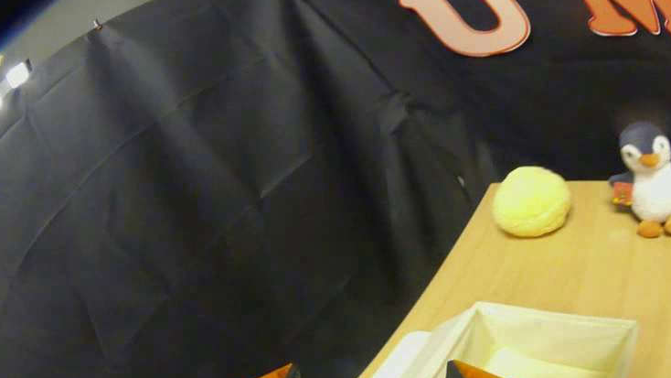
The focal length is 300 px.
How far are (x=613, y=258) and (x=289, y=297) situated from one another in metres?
0.797

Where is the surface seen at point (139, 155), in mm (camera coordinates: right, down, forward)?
(-496, -126, 644)

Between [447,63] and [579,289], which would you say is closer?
[579,289]

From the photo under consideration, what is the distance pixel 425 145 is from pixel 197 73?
29.67 inches

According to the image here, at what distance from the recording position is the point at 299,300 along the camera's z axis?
79.5 centimetres

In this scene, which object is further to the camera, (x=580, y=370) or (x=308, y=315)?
(x=308, y=315)

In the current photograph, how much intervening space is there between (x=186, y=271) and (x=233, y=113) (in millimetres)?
483

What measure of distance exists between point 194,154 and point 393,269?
76.2 cm

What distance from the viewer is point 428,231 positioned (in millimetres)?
1046

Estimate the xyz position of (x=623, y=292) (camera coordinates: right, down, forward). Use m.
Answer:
(0.459, 0.158, 0.284)

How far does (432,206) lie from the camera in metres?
1.036

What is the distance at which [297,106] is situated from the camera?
2.770ft

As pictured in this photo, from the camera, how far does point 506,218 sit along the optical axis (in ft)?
1.776

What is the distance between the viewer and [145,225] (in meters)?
0.636

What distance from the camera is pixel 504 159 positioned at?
2.921ft

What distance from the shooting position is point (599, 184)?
50.8 centimetres

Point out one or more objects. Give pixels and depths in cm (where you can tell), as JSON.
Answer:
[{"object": "wooden table", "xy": [595, 272], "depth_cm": 35.7}, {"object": "cream storage box", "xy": [600, 342], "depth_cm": 17.3}, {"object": "yellow plush ball", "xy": [531, 200], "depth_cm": 49.2}, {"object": "black cloth wall", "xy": [185, 224], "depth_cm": 68.3}, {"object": "toy penguin", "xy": [652, 179]}]

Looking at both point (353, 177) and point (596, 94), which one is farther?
point (353, 177)
